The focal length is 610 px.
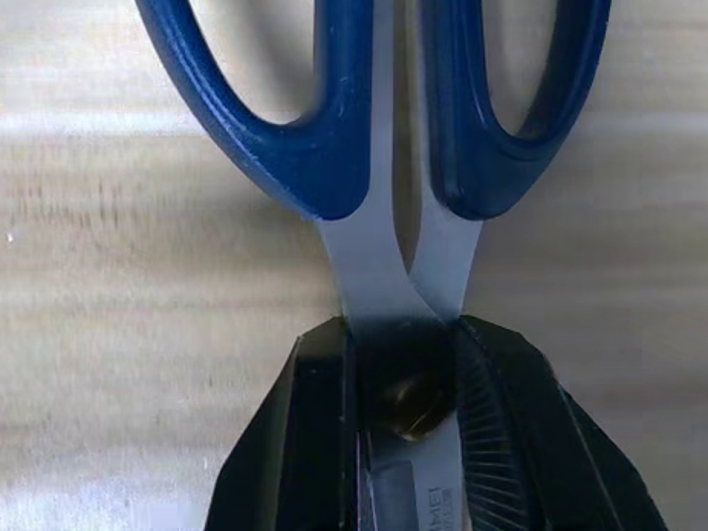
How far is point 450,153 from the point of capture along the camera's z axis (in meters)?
0.089

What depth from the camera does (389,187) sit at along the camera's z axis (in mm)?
89

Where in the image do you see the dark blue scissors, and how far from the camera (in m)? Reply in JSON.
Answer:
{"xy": [381, 84], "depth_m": 0.088}

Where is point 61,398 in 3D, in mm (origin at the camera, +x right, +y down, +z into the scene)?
(-52, 23, 104)

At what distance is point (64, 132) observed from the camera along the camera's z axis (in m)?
0.106

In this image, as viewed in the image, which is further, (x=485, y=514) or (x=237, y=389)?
(x=237, y=389)

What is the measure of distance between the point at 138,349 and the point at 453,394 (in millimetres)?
55

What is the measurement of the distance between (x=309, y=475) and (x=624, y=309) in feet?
0.262

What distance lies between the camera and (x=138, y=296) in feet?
0.347

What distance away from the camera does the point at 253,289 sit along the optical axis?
0.107 metres

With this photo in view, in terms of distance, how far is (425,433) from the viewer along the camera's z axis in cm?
9.2

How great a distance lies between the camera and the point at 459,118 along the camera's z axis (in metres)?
0.088

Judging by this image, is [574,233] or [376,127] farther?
[574,233]

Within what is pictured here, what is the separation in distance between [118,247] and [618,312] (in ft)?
0.310

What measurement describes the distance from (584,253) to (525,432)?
5.9 cm

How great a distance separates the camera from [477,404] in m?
0.080

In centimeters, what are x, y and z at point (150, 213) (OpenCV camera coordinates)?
(-3.6, -0.9, 10.6)
